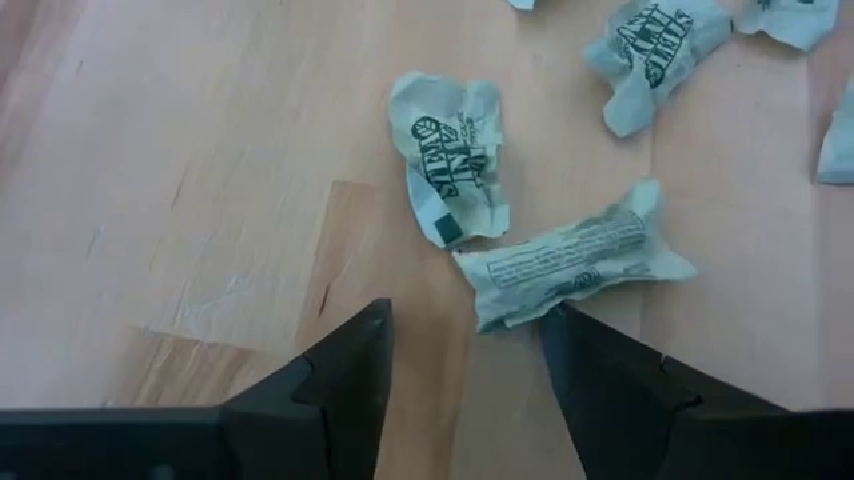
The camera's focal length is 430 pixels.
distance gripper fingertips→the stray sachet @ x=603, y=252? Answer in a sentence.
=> It's 3.7 centimetres.
